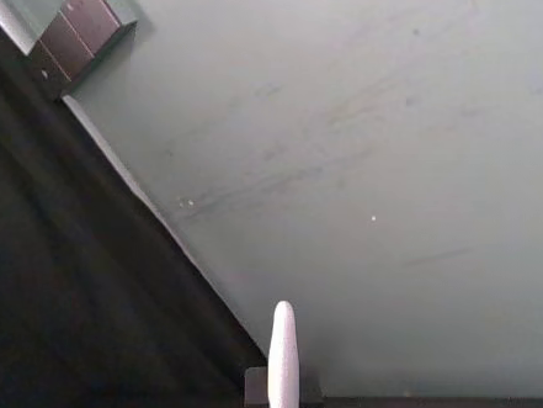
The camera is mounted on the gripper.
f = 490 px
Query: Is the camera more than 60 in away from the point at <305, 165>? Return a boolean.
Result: false
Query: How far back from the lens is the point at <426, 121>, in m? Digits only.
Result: 0.616
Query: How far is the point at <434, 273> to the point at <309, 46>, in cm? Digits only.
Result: 37.8
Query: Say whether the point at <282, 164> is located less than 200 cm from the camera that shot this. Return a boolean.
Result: true
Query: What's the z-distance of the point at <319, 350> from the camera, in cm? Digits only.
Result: 96.4
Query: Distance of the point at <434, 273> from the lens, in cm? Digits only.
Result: 73.6
